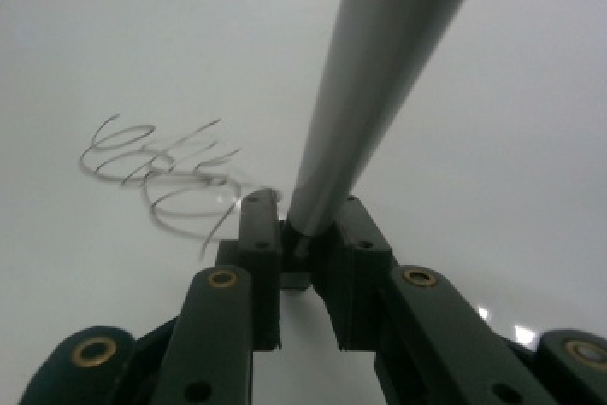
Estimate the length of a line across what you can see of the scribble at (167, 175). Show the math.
Real size ~ 4.0 cm
Opposite edges: (146, 204), (205, 124)
Size in pixels = sqrt((205 - 146)**2 + (204 - 124)**2) = 99 px
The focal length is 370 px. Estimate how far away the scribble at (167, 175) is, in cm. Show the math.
Distance = focal length * real size / size in pixels = 370 * 4.0 / 99 = 14.9 cm
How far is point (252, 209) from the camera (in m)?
0.10
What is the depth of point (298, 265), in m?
0.10
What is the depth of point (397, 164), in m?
0.12
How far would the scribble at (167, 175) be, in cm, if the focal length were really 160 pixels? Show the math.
Distance = focal length * real size / size in pixels = 160 * 4.0 / 99 = 6.5 cm
